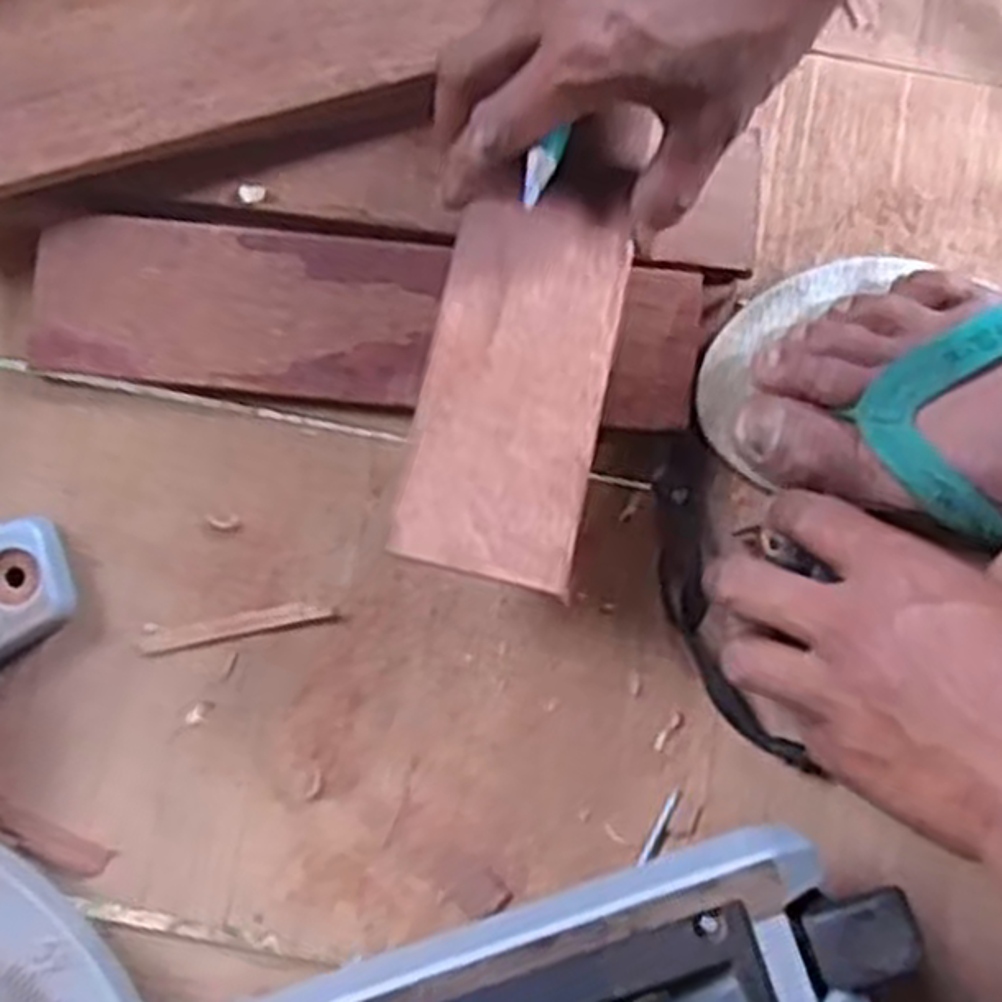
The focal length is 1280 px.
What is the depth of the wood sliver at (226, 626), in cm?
49.7
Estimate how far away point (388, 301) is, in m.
0.50
